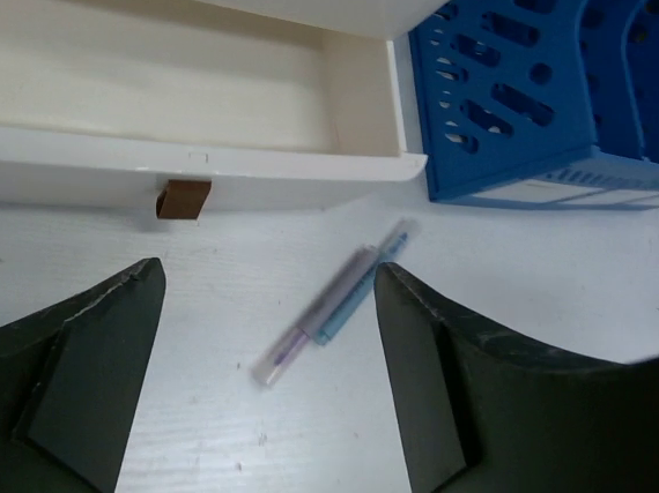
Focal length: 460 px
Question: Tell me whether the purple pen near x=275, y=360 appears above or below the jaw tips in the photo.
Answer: below

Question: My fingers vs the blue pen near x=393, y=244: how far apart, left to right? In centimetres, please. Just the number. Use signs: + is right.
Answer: 8

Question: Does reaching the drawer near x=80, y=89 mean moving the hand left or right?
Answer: left

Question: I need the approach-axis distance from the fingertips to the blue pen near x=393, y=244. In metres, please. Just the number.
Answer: 0.11

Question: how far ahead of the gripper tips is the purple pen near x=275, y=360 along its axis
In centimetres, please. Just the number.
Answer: 3

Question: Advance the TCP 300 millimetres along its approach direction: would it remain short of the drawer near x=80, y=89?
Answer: no

